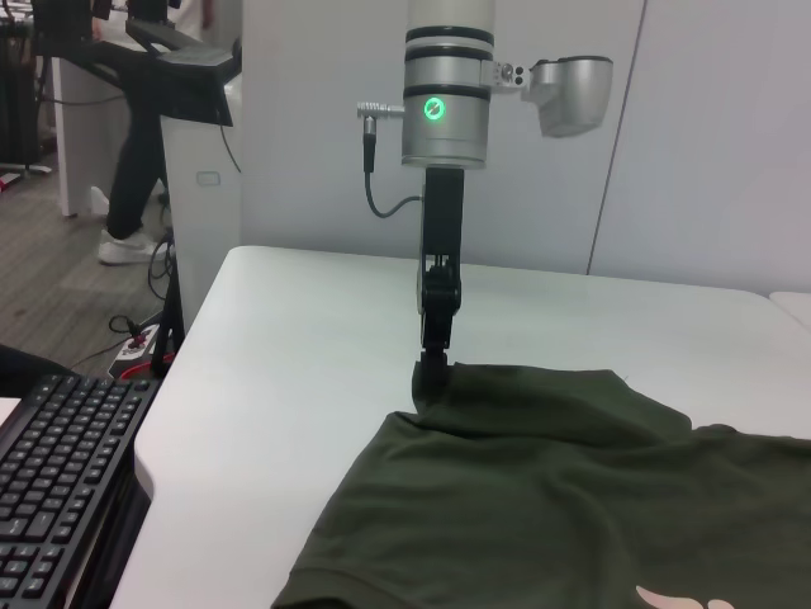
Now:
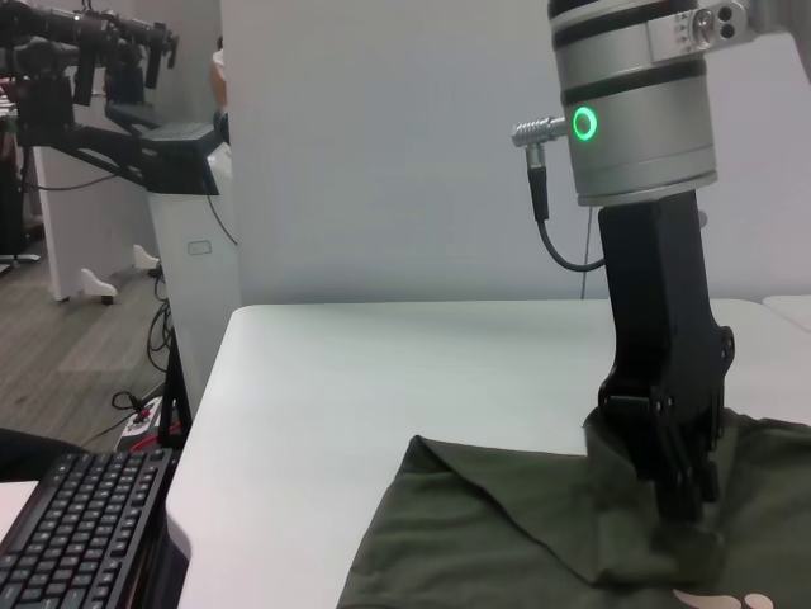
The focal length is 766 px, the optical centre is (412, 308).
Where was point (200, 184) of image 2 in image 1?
[214, 113]
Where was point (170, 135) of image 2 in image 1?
[188, 58]
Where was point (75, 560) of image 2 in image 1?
[48, 482]
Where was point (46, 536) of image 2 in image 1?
[22, 455]
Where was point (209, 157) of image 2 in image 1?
[226, 86]
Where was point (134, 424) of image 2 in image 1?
[129, 349]
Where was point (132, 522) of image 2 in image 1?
[109, 450]
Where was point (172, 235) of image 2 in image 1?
[182, 163]
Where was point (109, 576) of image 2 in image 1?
[80, 503]
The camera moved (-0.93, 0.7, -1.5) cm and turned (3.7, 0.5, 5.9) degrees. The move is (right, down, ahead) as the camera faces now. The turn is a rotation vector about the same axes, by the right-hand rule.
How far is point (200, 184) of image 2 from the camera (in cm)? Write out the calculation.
In image 1: (214, 113)
Lens distortion: small
With the camera's turn undone = (214, 113) rotated by (-3.7, -0.5, -5.9) degrees = (193, 186)
Disparity in x = 193 − 200 = -7 px, too small to triangulate
Estimated depth ≈ 158.8 cm
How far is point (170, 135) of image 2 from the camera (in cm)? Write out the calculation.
In image 1: (188, 58)
Lens distortion: small
With the camera's turn undone = (188, 58) rotated by (-3.7, -0.5, -5.9) degrees = (163, 135)
Disparity in x = 163 − 170 = -7 px, too small to triangulate
Estimated depth ≈ 162.5 cm
